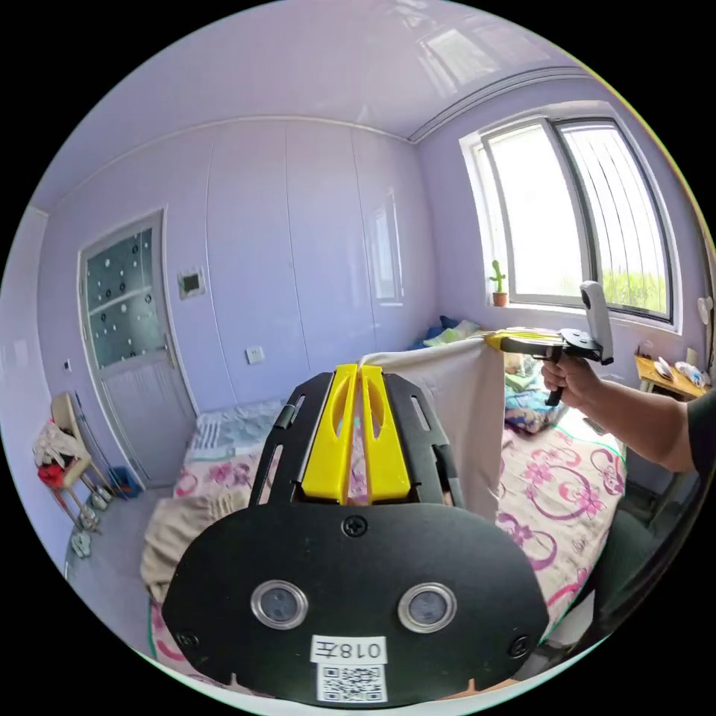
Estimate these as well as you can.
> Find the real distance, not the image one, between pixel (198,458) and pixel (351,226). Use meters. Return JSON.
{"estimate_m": 2.05}
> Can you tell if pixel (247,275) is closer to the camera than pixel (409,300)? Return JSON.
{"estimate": true}
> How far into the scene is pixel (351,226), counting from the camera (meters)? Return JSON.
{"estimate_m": 1.60}
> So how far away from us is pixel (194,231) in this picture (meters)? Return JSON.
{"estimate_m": 1.11}
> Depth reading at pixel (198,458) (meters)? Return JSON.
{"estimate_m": 0.90}
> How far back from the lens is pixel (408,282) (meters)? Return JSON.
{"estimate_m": 1.96}
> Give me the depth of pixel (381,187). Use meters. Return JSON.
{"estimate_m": 1.59}
